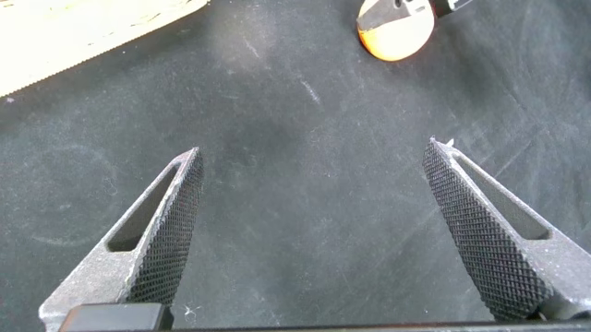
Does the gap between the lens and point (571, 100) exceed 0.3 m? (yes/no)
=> yes
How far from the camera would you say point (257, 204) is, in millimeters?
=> about 254 mm
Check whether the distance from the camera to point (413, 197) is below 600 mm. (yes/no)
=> yes
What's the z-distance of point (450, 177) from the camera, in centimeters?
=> about 9.9 cm
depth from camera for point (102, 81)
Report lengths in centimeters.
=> about 24.0 cm
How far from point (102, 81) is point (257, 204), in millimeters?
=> about 161 mm
